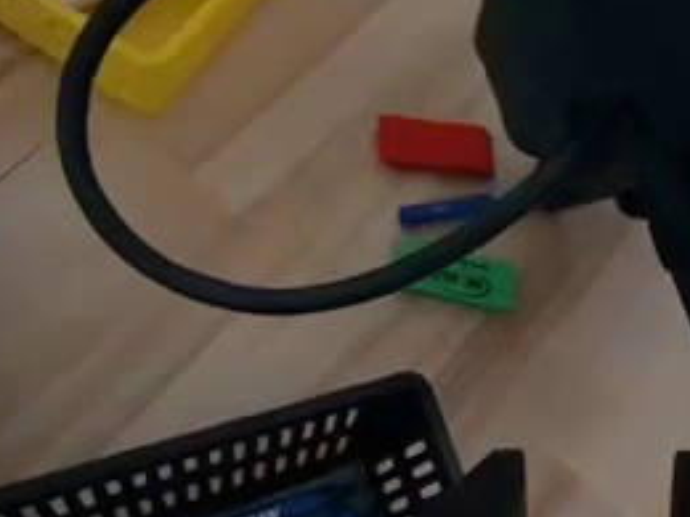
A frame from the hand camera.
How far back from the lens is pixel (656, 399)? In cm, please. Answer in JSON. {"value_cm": 33.3}
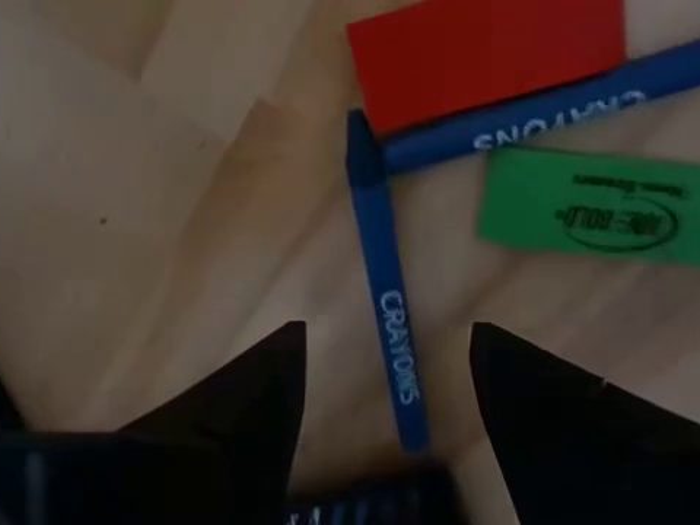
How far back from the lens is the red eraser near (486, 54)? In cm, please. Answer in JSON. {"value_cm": 8.4}
